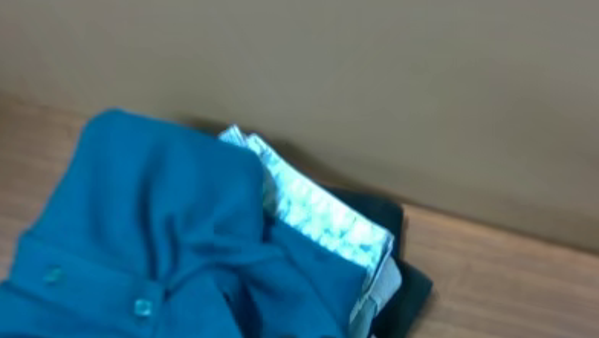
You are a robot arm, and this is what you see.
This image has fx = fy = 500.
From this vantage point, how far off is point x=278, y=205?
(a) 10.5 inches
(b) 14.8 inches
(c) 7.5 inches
b
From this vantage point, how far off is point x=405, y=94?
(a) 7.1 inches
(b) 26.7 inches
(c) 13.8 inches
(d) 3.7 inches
c
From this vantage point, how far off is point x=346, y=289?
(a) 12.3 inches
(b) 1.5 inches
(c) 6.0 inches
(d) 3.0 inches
a
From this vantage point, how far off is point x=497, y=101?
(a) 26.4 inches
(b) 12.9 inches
b
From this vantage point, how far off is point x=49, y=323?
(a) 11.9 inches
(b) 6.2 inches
a
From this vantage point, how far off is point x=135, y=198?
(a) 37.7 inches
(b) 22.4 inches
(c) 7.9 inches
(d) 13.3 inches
d
